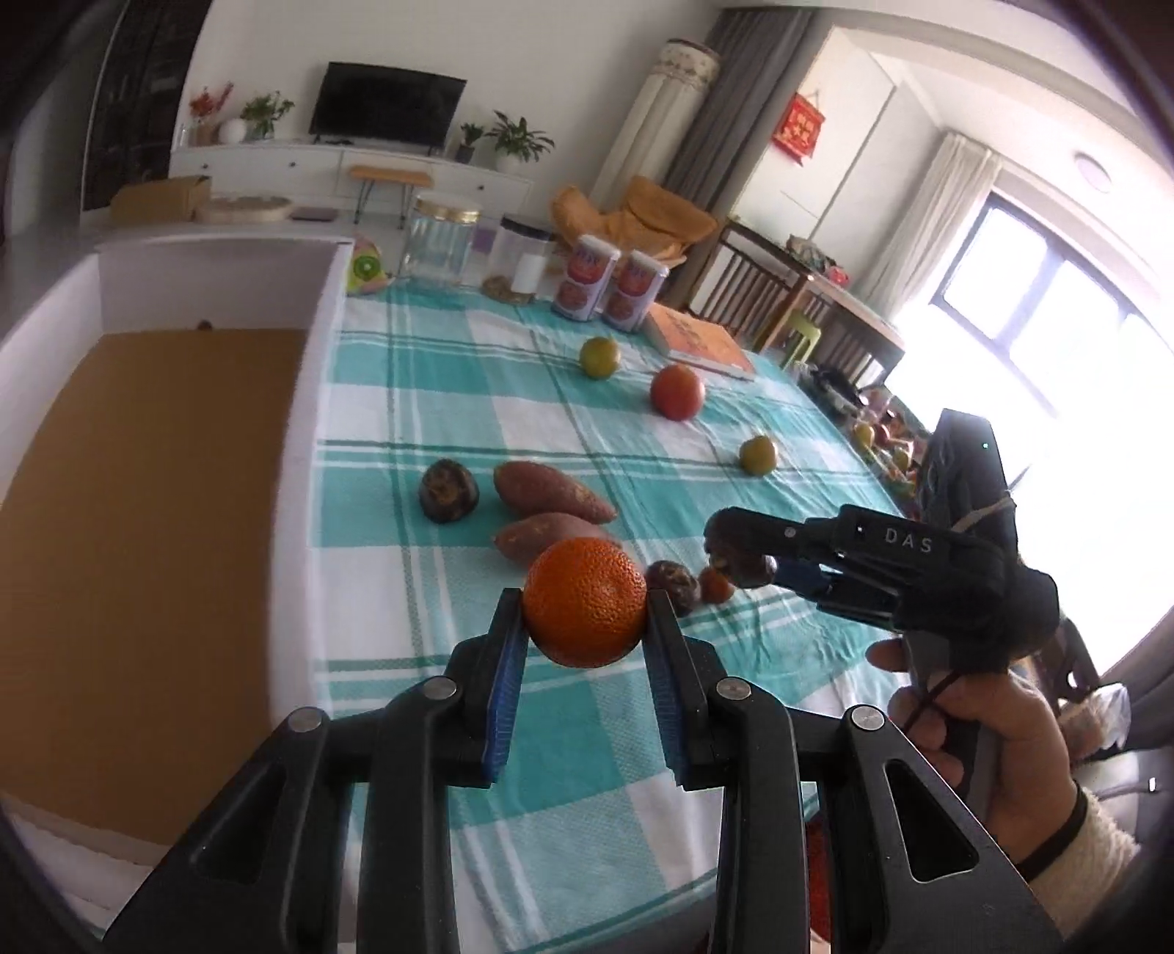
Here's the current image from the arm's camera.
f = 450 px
Which direction in the image, down or up, should the orange book be moved toward the dark fruit located at (447, 489)? Down.
which way does the orange book need to move to get to the dark fruit located at (447, 489)? left or right? Left.
Does the dark fruit located at (447, 489) have a width below 100 mm? Yes.
Is the orange tangerine broader than 55 mm? No.
The direction from the orange tangerine to the orange book in the image: down or up? Up.
Quick one: is the orange book closer to the lens than the dark fruit located at (447, 489), or farther? Farther.
If a person carried the dark fruit located at (447, 489) to the orange tangerine, would they be moving it farther from the camera or closer to the camera? Closer.
